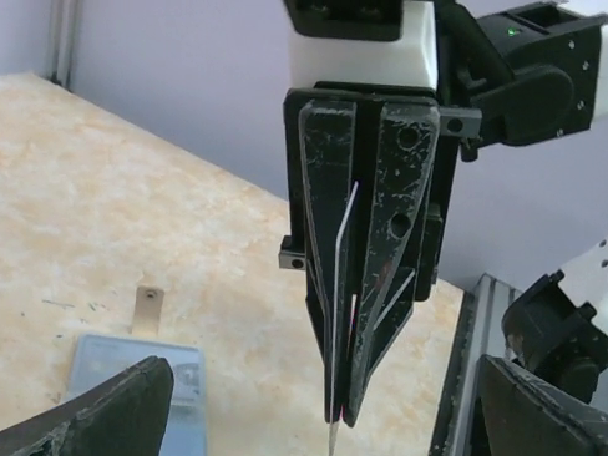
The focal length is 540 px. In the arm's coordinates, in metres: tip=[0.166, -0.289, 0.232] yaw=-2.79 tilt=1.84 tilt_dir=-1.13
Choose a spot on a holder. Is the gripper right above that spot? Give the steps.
Holder: at (183, 446)
Going straight down, the gripper lands: below the image
Error right in the image ≈ -0.032 m
Error up in the image ≈ 0.139 m
Image right, in the arm's axes = (cos(yaw), sin(yaw)) = (cos(-2.79), sin(-2.79)) = (-0.939, -0.344)
Image up, in the arm's axes = (-sin(yaw), cos(yaw)) = (0.344, -0.939)
Move = error right × image right + error up × image up = -0.032 × (-0.939, -0.344) + 0.139 × (0.344, -0.939) = (0.078, -0.120) m
Goal = tip + move = (0.166, -0.289) + (0.078, -0.120) = (0.244, -0.409) m
Length of the move = √(0.078² + (-0.120)²) = 0.143 m
Lined up (within 0.02 m)? 0.143 ≥ 0.02, so no
